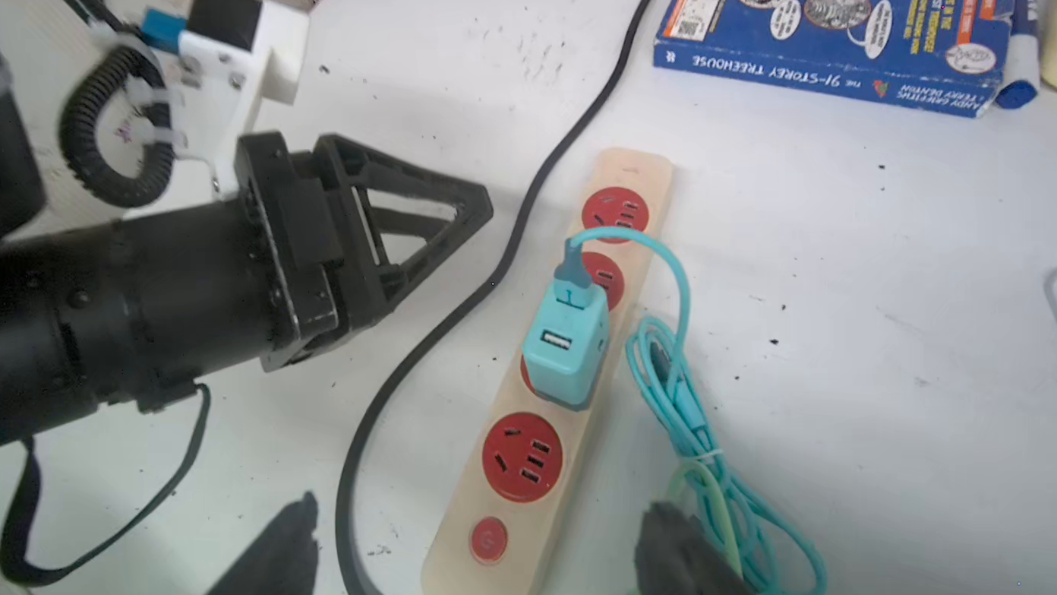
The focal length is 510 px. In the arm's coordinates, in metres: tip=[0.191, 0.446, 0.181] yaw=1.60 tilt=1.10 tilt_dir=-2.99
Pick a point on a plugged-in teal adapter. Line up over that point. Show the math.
Plugged-in teal adapter: at (566, 337)
Where the gripper would land: (560, 591)
Gap right in the image ≈ 0.018 m
Gap up in the image ≈ 0.078 m
Image right, in the arm's axes = (cos(yaw), sin(yaw)) = (cos(1.60), sin(1.60)) = (-0.029, 1.000)
Image up, in the arm's axes = (-sin(yaw), cos(yaw)) = (-1.000, -0.029)
Move = gap right × image right + gap up × image up = 0.018 × (-0.029, 1.000) + 0.078 × (-1.000, -0.029) = (-0.079, 0.016) m
Goal = tip + move = (0.191, 0.446) + (-0.079, 0.016) = (0.112, 0.462) m
Length of the move = √((-0.079)² + 0.016²) = 0.081 m
Already lined up (within 0.02 m)? 0.081 ≥ 0.02, so no
